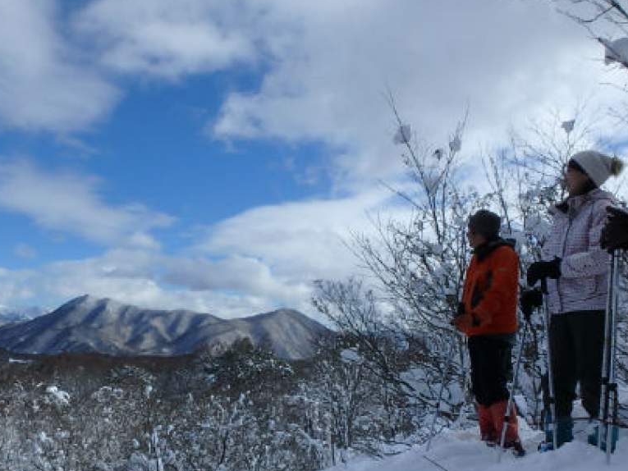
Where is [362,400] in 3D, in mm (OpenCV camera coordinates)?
(1360, 4670, 16225)

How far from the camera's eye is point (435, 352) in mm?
7322

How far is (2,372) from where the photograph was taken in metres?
41.0

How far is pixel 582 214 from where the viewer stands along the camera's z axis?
12.0 ft

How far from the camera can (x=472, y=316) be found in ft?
13.4

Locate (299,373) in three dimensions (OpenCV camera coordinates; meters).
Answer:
(-1.02, 9.35, 38.46)

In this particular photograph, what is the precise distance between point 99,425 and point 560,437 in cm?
2452

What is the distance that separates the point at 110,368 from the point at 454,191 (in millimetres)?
46680

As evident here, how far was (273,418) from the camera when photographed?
1044 inches

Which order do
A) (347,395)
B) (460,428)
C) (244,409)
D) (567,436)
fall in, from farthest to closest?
(244,409)
(347,395)
(460,428)
(567,436)

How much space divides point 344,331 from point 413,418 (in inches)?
69.5

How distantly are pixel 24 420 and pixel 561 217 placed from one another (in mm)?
30382

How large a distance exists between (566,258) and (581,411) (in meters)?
1.54

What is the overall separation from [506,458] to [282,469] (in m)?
20.1

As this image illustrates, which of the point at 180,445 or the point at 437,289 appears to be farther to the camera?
the point at 180,445

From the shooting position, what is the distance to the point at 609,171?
11.7ft

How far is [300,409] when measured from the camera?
89.2 ft

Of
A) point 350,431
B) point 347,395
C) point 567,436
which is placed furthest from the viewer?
point 347,395

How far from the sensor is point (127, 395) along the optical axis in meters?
29.2

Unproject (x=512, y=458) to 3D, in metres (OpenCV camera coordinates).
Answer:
(1.21, 1.36, 3.54)

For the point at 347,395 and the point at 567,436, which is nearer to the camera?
the point at 567,436

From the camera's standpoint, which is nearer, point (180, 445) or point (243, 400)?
point (180, 445)

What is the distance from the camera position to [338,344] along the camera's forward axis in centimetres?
907
